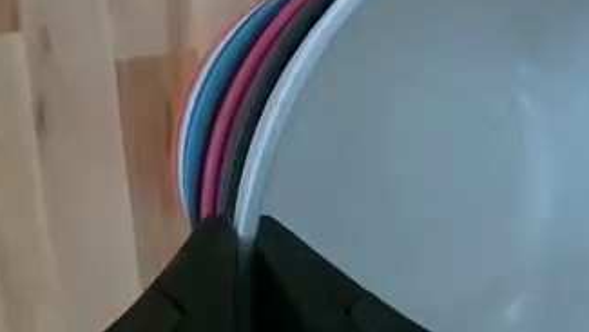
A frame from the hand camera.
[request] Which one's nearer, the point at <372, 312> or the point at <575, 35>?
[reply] point at <372, 312>
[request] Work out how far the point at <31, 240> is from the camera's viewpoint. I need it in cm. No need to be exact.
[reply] 29
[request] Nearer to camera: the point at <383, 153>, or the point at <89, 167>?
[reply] point at <383, 153>
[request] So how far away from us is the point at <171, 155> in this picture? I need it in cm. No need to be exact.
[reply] 31
